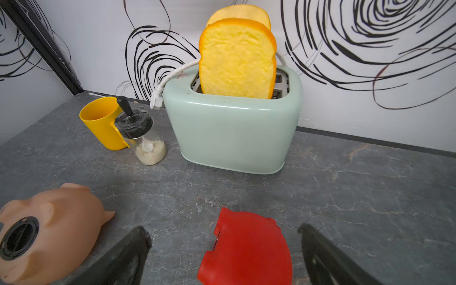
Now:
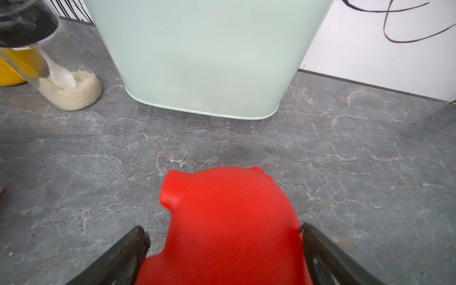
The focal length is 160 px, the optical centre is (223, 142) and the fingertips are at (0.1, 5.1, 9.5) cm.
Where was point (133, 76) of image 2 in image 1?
[187, 147]
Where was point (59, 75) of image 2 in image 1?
[146, 144]
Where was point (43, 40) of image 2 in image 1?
[145, 132]
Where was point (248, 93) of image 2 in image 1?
[256, 159]
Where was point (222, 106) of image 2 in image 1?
[240, 165]
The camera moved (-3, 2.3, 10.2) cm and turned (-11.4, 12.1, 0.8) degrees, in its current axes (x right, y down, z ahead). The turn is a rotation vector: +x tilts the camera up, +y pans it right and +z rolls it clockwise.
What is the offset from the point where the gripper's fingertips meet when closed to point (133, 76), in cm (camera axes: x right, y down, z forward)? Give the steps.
In image 1: (187, 147)
Lens distortion: small, but non-square pixels can throw off triangulation
Depth ≈ 18.7 cm
Right of the camera ≈ -10.5 cm
Down from the camera ≈ -7.1 cm
From the fingertips = (right, down, depth) − fingertips = (-10.5, -7.1, 18.7) − (0.1, 5.1, 9.5) = (-10.6, -12.2, 9.2) cm
Would closing now pinch that exact spot? no
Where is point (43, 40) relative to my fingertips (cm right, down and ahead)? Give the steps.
In image 1: (145, 132)
Lens distortion: small, but non-square pixels can throw off triangulation
Depth ≈ 15.6 cm
Right of the camera ≈ -17.6 cm
Down from the camera ≈ -9.2 cm
From the fingertips = (right, down, depth) − fingertips = (-17.6, -9.2, 15.6) − (0.1, 5.1, 9.5) = (-17.7, -14.3, 6.1) cm
Would closing now pinch that exact spot? no
